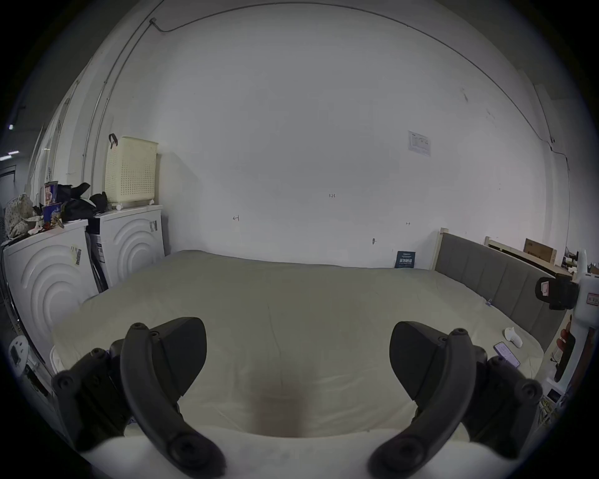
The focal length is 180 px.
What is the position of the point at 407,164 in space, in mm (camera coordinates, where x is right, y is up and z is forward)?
(778, 547, 1056)

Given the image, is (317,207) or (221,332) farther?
(317,207)

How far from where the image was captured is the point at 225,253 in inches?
48.24

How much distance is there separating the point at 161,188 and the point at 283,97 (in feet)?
3.837

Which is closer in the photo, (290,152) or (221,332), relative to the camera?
(221,332)

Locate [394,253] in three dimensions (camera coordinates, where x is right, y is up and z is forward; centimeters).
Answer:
(70.9, -10.1, 121.1)

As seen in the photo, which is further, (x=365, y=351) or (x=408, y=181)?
(x=408, y=181)

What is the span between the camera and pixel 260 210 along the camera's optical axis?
1.152m

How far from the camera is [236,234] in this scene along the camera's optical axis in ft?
3.908

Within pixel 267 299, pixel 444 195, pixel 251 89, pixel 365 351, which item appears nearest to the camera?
pixel 365 351

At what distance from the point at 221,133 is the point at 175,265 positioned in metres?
0.930

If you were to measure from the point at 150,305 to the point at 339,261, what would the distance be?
3.705 ft

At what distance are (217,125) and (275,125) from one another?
0.429 metres

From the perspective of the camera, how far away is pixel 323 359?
423 mm

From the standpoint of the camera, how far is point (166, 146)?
1031mm

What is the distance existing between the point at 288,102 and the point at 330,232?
958 mm

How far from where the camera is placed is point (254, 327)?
524 mm

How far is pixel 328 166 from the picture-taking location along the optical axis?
108.1 centimetres

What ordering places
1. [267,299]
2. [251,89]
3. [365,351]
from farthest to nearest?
[251,89] > [267,299] > [365,351]

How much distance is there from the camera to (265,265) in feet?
3.552

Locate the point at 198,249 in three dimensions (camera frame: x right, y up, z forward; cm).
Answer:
(-77.7, -7.2, 122.4)

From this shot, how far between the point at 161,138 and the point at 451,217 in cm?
252.3

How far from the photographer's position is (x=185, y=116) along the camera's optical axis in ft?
3.193
